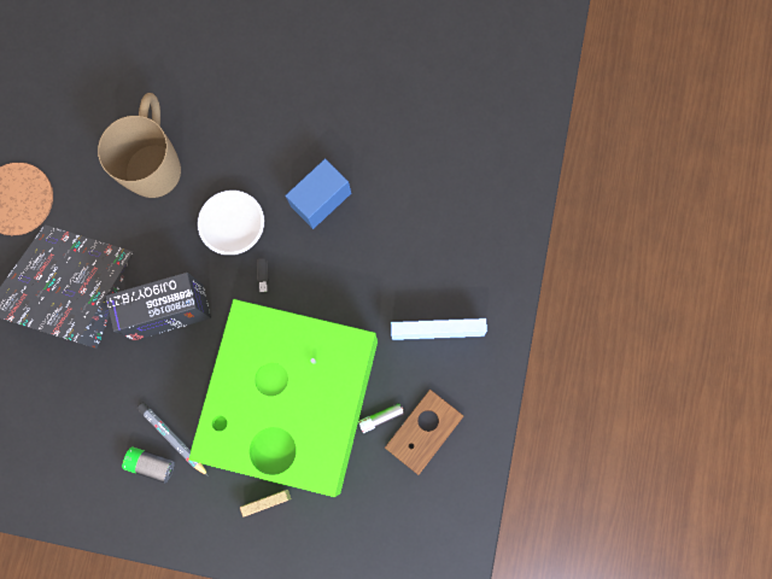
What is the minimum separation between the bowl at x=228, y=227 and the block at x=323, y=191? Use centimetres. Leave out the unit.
3.2
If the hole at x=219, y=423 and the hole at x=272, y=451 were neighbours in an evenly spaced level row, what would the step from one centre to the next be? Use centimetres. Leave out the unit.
6.4
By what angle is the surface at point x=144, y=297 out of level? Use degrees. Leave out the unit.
0
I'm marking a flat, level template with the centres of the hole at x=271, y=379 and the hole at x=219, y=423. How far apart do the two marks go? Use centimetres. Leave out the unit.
7.1
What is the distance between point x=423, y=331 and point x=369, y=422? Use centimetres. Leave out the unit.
11.9
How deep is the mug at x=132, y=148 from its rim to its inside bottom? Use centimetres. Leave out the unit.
7.6
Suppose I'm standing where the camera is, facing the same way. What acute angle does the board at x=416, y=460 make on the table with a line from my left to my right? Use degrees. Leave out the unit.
52
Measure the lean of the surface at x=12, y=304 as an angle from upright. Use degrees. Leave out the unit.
64
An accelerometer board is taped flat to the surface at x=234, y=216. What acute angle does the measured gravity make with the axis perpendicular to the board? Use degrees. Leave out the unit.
2
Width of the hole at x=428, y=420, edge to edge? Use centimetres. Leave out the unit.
2.4
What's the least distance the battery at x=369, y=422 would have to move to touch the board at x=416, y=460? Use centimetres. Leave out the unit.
0.6
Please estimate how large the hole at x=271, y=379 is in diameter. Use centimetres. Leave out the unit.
3.6
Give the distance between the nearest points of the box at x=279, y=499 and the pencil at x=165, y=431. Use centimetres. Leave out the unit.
5.1
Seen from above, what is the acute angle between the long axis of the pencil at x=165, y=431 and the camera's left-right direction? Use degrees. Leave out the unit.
44
